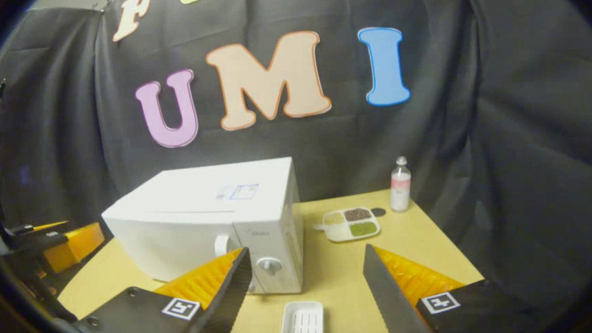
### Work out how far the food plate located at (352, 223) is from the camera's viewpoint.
60.9 cm

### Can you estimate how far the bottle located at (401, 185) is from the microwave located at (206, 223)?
52.9 cm

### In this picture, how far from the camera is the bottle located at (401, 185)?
59.7 cm

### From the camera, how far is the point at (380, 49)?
57.8 cm

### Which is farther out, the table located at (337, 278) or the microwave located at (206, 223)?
the table

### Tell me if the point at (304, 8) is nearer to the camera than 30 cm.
nope

